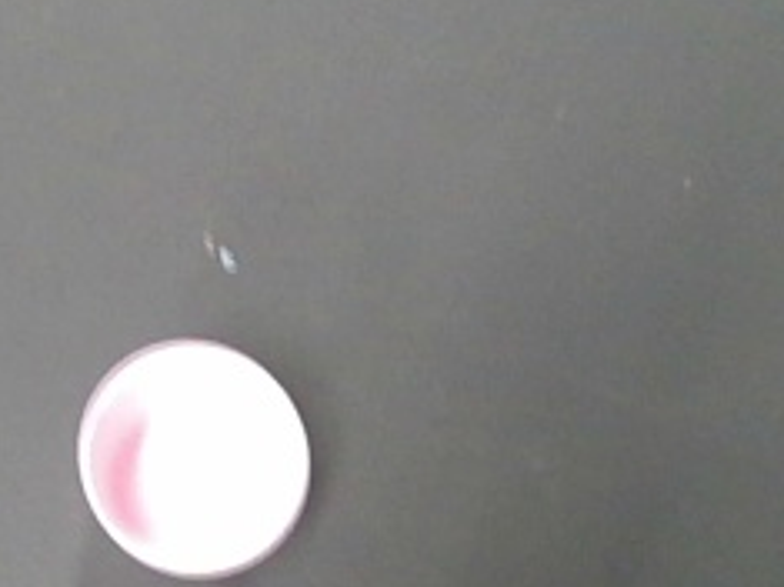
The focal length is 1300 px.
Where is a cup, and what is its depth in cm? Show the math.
Pixel: (195, 455)
Endpoints: (195, 341), (195, 578)
Apparent span = 578 - 341 = 237 px
Actual span ≈ 8.0 cm
Depth = focal length * actual span / apparent span = 1300 * 8.0 / 237 = 43.9 cm
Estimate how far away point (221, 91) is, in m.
0.53
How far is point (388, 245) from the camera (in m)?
0.54
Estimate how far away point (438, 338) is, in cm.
54.3
